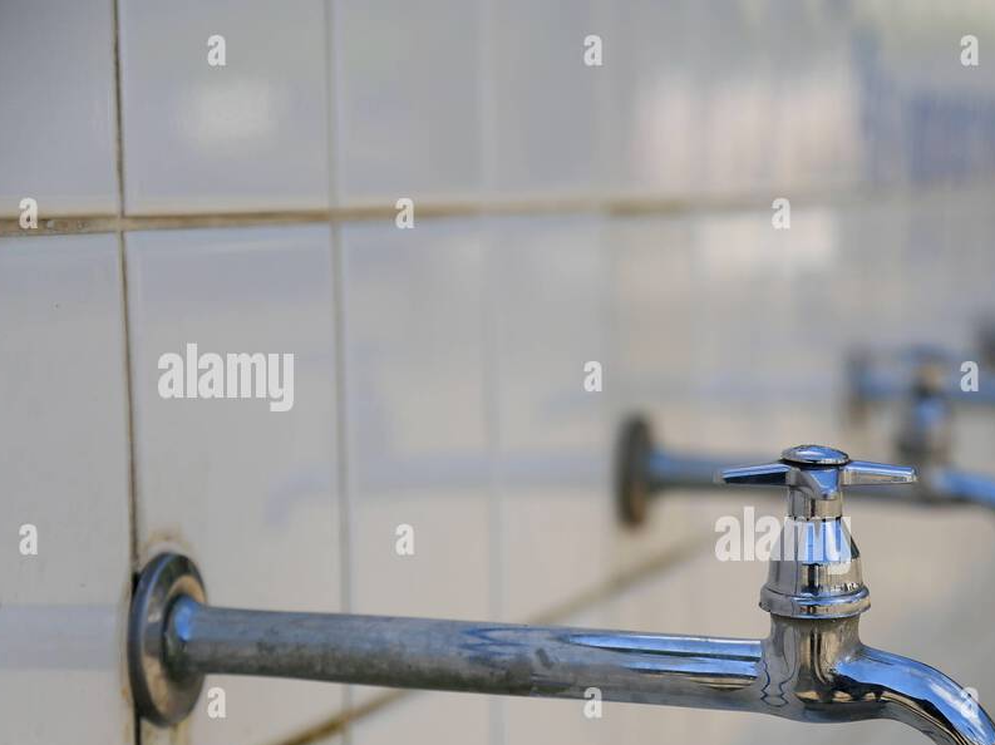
I'm curious how long the long chrome pipe at [610, 661] is. Answer in a sentence.
Based on the photo, the length of the long chrome pipe at [610, 661] is estimated at 26.9 centimeters.
